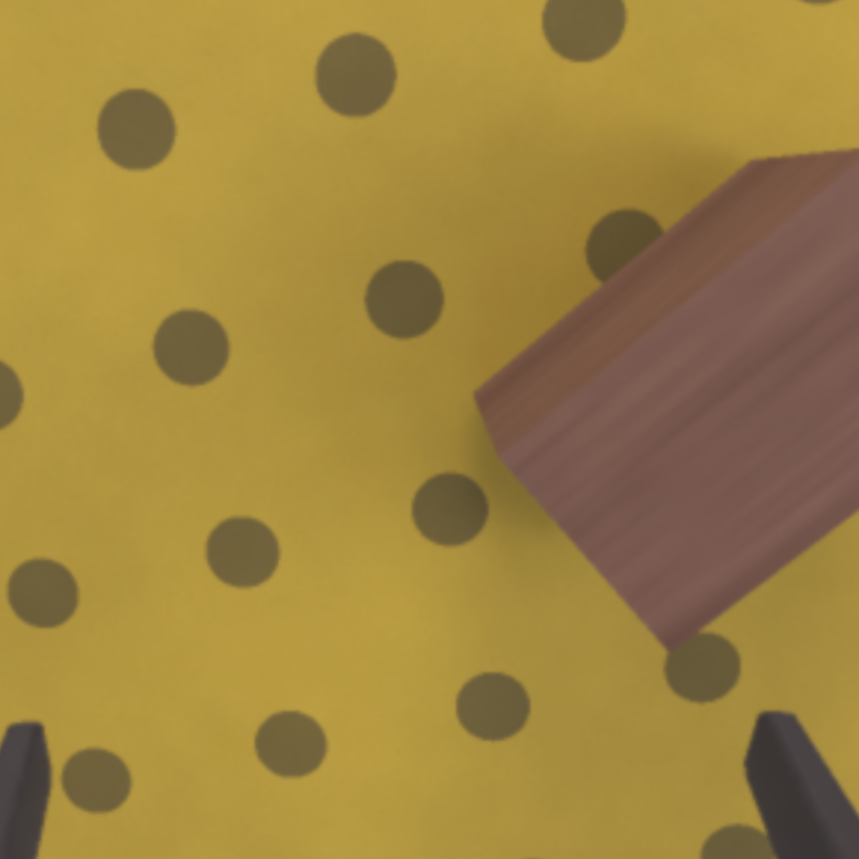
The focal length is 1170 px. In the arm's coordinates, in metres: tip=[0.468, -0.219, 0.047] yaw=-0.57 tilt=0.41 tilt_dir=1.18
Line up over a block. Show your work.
Block: pixel (753, 383)
Going straight down, the gripper lands at: (397, 547)
Error right in the picture: about 0.043 m
Error up in the picture: about 0.036 m
Picture right, in the arm's axes = (cos(yaw), sin(yaw)) = (cos(-0.57), sin(-0.57)) = (0.842, -0.540)
Picture up, in the arm's axes = (-sin(yaw), cos(yaw)) = (0.540, 0.842)
Move = error right * picture right + error up * picture up = 0.043 * (0.842, -0.540) + 0.036 * (0.540, 0.842) = (0.056, 0.007) m
Target = tip + move = (0.468, -0.219) + (0.056, 0.007) = (0.524, -0.212) m
Distance to move = sqrt(0.056^2 + 0.007^2) = 0.056 m
Lined up before moving (within 0.02 m)? 0.056 >= 0.02, so no
